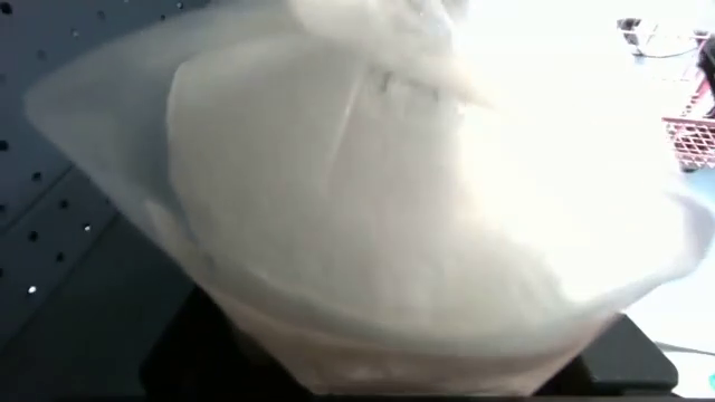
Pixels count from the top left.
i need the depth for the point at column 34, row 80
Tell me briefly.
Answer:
The point at column 34, row 80 lies at roughly 215 mm from the camera.
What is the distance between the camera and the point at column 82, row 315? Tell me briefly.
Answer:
The z-distance from the camera to the point at column 82, row 315 is 244 mm.
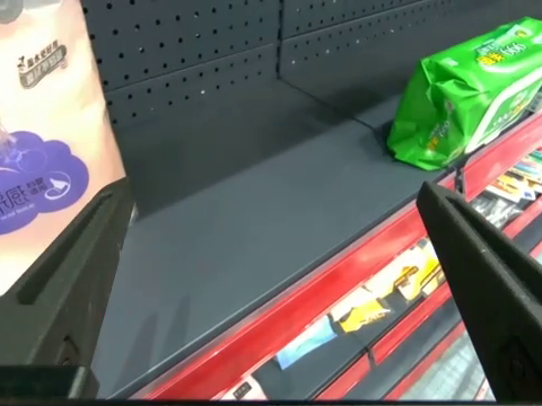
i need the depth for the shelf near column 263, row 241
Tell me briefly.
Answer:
The shelf near column 263, row 241 lies at roughly 336 mm from the camera.
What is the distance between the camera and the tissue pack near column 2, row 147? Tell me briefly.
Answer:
The z-distance from the camera to the tissue pack near column 2, row 147 is 226 mm.
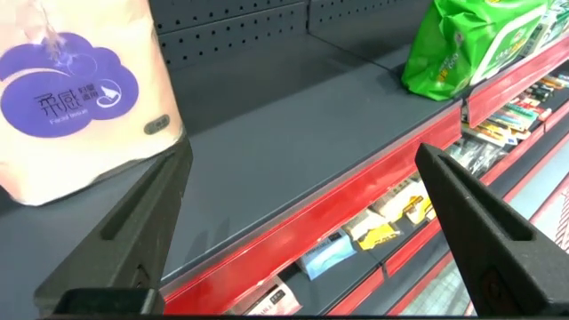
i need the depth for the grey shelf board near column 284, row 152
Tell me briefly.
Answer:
The grey shelf board near column 284, row 152 lies at roughly 303 mm from the camera.
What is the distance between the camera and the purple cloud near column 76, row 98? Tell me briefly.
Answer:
The z-distance from the camera to the purple cloud near column 76, row 98 is 222 mm.
